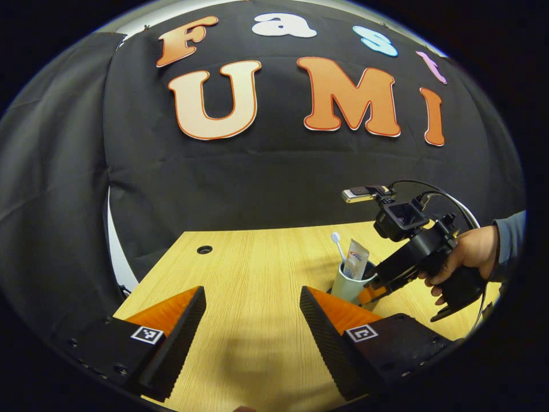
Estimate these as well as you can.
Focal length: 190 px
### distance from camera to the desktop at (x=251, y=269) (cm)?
around 49 cm

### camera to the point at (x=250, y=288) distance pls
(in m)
around 0.41 m

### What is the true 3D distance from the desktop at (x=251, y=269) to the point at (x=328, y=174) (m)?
around 0.43 m

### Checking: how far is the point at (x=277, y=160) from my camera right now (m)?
around 0.58 m

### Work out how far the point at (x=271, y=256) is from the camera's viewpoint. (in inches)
around 22 in

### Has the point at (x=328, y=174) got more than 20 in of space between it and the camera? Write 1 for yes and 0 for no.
1

